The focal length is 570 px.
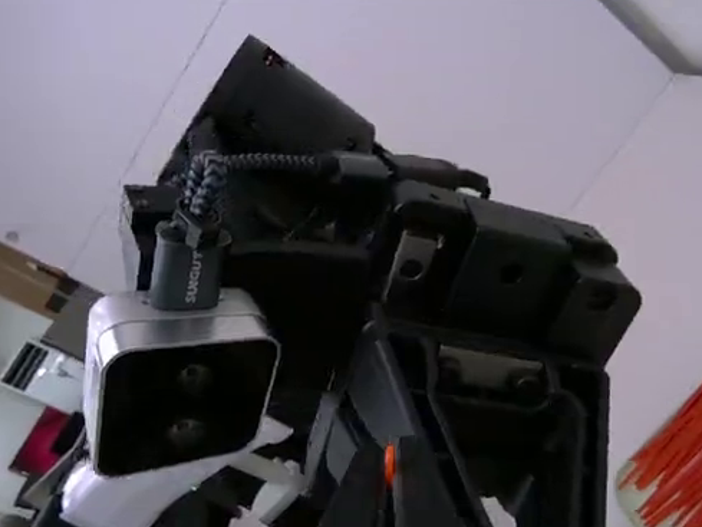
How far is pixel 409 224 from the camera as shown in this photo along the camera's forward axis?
0.141m

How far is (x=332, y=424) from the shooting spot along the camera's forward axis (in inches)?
6.29

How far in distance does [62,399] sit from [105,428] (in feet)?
19.031

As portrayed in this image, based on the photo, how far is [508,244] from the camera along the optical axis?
13.8 cm

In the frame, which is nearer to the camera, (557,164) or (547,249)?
(547,249)

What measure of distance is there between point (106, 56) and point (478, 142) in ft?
1.739

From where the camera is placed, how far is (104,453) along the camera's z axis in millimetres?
136

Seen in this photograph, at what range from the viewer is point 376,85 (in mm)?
804

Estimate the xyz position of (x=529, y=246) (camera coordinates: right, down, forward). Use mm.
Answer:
(45, -4, 138)

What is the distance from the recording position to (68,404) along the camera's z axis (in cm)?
523.0

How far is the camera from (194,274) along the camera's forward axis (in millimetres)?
133

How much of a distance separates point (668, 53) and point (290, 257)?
90.5cm

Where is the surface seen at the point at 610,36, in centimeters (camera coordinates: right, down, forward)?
(39.0, -34.1, 81.7)

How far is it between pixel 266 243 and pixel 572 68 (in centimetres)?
81.5

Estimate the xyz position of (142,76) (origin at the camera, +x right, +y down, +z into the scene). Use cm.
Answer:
(-27.6, -24.8, 76.4)

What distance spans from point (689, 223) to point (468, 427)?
0.683 metres

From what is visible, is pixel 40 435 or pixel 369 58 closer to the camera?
pixel 369 58

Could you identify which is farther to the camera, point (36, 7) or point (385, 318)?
point (36, 7)

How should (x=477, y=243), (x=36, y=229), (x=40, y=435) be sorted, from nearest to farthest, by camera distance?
(x=477, y=243) → (x=36, y=229) → (x=40, y=435)

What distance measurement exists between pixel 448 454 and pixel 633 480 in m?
0.566

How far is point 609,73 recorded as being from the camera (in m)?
0.837

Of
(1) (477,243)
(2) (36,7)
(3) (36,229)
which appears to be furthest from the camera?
(3) (36,229)

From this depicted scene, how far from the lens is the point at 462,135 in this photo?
84.5 centimetres
